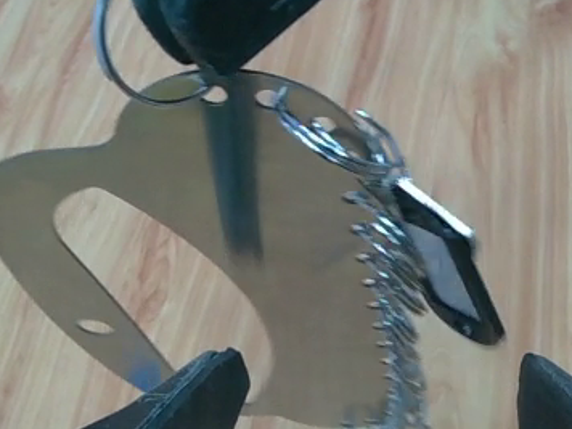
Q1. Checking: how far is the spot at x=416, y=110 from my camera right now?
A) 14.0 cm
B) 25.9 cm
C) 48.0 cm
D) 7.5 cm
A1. C)

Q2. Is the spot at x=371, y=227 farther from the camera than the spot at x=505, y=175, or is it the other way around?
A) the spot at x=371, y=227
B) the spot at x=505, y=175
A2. B)

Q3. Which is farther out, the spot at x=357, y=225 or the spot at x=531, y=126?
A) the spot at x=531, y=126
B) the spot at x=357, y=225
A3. A)

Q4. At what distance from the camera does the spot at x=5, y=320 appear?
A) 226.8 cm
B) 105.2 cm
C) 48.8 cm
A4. C)

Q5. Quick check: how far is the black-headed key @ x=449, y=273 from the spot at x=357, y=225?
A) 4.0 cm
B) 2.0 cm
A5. B)

